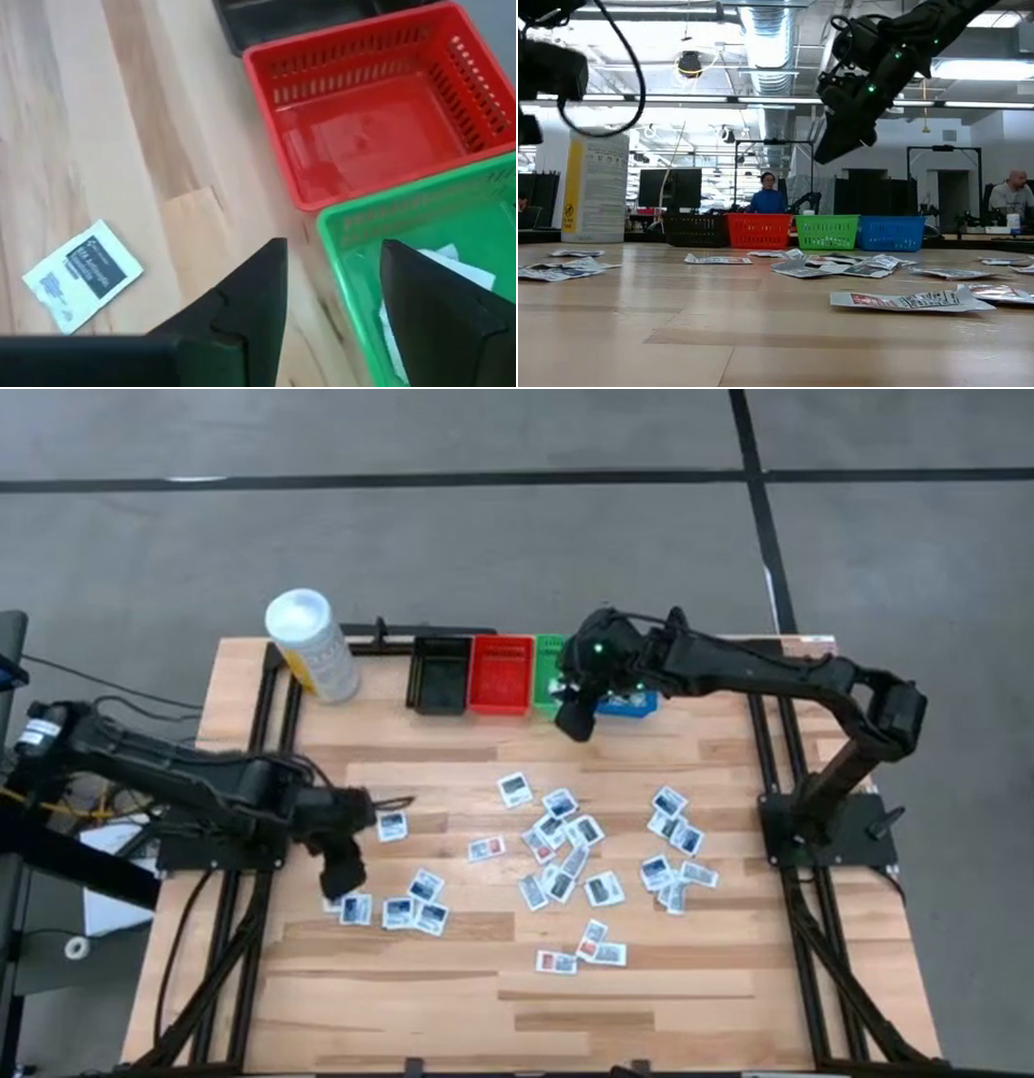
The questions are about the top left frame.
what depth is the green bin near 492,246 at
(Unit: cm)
24.4cm.

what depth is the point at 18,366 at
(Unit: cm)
3.8cm.

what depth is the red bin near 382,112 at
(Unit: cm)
28.7cm.

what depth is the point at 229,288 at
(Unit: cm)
7.6cm.

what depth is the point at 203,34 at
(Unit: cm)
32.5cm.

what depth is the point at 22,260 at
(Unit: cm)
26.5cm.

